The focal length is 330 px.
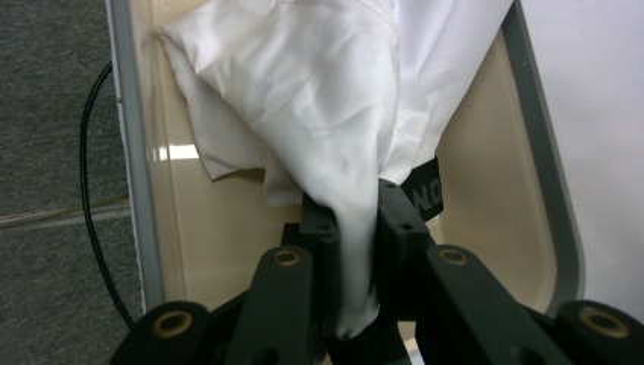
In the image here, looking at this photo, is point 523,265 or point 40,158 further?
point 40,158

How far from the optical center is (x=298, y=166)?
95 millimetres

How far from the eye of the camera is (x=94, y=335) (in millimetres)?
726

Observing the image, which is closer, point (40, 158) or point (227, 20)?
point (227, 20)

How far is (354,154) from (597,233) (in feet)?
1.112

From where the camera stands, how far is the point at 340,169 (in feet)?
0.315

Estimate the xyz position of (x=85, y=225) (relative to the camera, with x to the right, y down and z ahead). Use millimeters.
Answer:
(-542, 101, 753)

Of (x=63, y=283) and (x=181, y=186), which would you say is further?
(x=63, y=283)

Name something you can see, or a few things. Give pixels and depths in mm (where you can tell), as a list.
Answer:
- band (424,195)
- garment (319,92): 118 mm

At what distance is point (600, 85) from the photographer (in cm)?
36.1

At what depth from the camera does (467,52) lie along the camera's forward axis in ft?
0.579

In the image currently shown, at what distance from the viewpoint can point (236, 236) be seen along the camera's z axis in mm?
181

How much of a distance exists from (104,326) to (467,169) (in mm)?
851

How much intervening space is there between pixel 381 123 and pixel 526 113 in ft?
0.369

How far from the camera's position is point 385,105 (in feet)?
0.381

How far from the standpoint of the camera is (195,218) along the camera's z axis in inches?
6.88

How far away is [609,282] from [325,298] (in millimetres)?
362

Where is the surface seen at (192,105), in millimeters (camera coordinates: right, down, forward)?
(-68, -40, 173)
